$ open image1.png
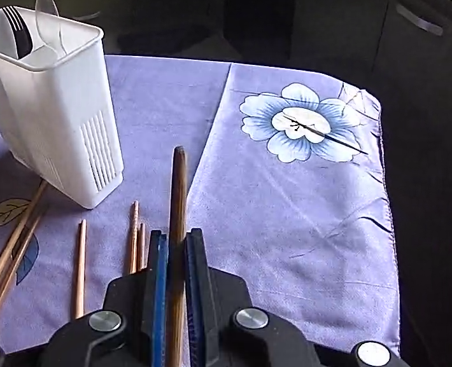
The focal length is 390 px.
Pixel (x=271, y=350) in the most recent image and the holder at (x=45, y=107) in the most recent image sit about twenty-four centimetres from each other.
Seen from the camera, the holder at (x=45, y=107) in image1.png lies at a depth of twenty-five centimetres.
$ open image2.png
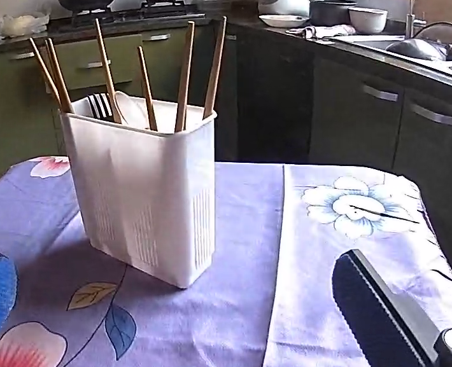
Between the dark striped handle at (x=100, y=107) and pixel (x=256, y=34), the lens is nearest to the dark striped handle at (x=100, y=107).
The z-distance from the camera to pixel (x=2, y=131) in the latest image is one hundred seventy-two centimetres.
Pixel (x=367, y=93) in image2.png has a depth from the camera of ninety-six centimetres.
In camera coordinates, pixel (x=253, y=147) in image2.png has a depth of one hundred seventy-seven centimetres.
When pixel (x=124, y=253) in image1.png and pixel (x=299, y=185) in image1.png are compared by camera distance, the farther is pixel (x=299, y=185) in image1.png.
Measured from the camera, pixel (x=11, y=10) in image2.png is one hundred eighty-nine centimetres away.
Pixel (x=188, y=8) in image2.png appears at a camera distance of two hundred sixteen centimetres.
